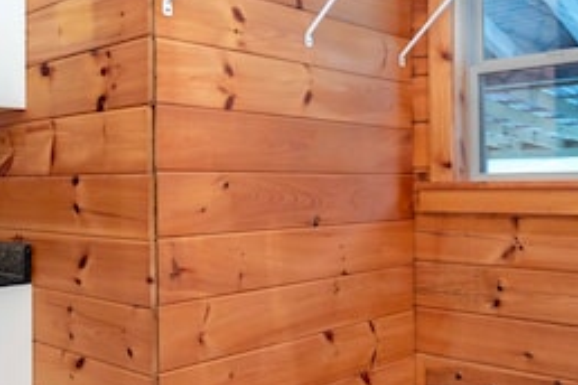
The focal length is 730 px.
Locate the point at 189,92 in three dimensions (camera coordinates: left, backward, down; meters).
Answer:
(0.26, -1.84, -0.26)

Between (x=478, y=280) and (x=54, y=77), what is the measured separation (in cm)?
157

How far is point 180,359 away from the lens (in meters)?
1.82

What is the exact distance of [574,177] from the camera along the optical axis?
8.00 ft

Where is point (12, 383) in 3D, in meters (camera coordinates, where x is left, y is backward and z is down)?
(0.82, -2.11, 0.56)

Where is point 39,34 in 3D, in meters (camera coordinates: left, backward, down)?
(0.74, -2.11, -0.47)

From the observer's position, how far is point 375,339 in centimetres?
253

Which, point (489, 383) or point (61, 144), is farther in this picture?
point (489, 383)

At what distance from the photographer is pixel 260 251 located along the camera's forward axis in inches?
81.1

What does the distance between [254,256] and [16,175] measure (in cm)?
80

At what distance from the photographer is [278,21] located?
2131 mm

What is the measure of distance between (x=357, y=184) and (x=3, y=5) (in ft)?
4.07

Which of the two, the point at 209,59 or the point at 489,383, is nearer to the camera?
the point at 209,59

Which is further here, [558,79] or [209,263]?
[558,79]

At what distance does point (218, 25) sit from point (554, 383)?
156cm

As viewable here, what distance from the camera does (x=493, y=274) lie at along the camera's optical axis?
2.55 m

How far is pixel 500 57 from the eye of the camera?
8.66 feet

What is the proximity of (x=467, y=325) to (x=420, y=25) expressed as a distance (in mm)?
1100

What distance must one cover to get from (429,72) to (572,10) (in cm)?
51

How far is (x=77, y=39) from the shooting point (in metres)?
1.97

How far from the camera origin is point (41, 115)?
2104 mm
